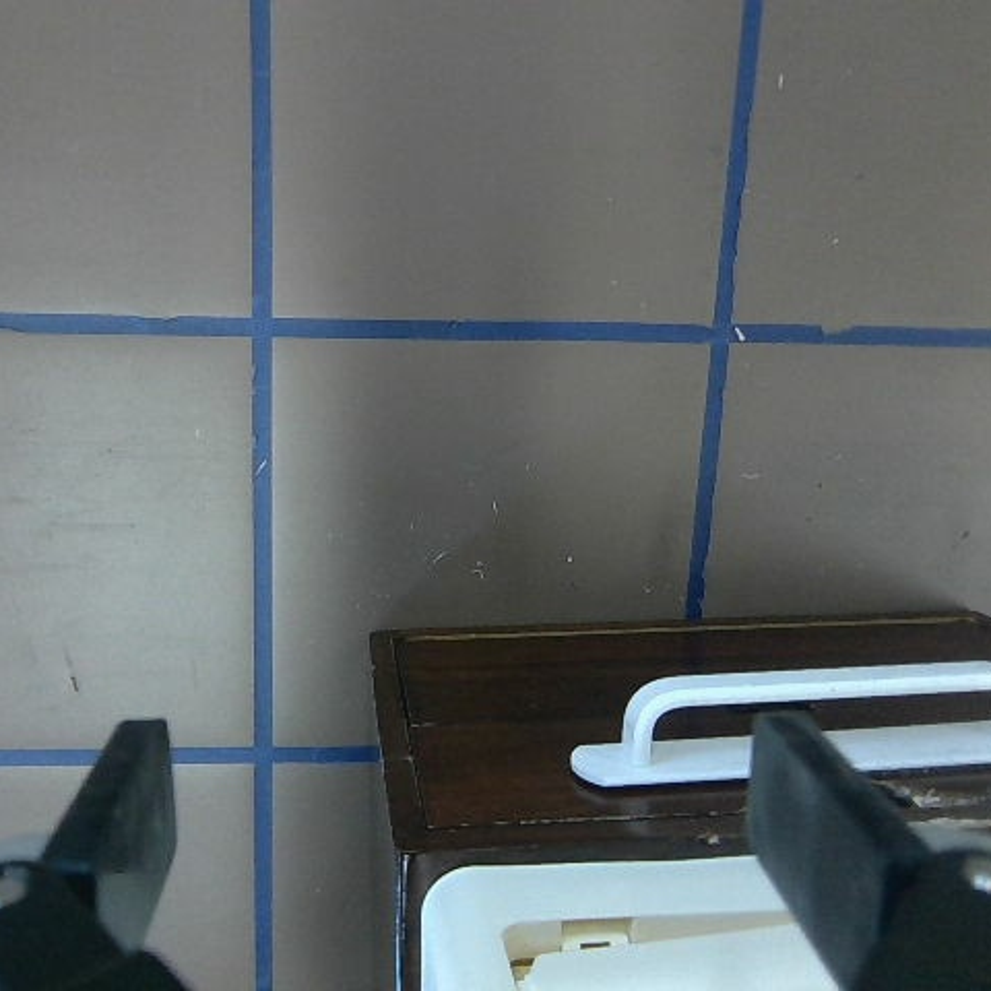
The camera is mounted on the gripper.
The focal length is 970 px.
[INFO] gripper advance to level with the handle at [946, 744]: 241 mm.
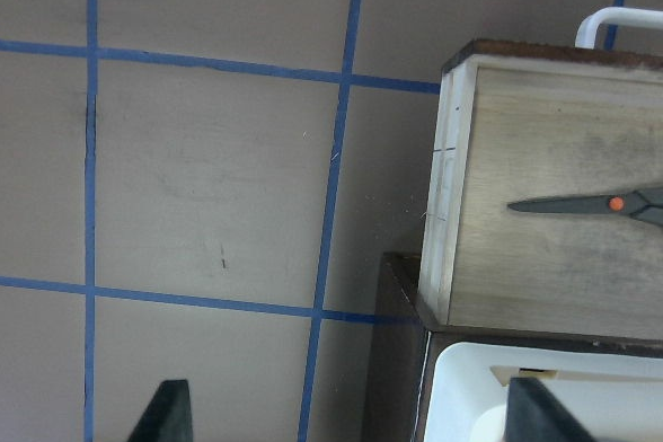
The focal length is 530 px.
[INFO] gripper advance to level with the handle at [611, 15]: 228 mm.
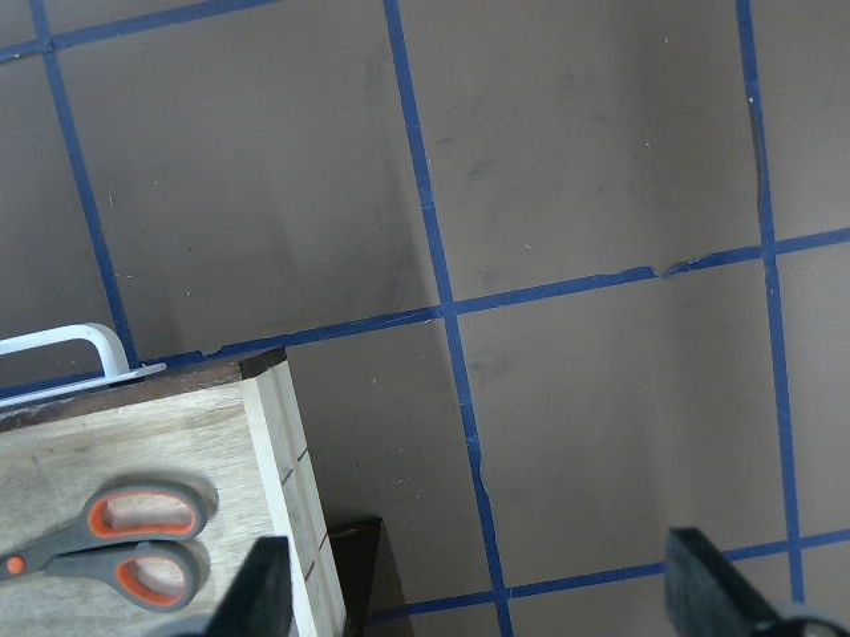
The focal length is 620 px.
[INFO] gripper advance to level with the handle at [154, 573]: 194 mm.
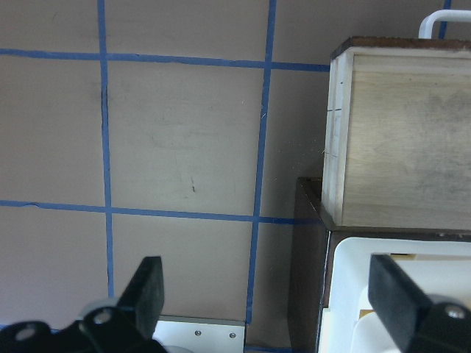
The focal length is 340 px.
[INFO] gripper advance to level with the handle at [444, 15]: 220 mm.
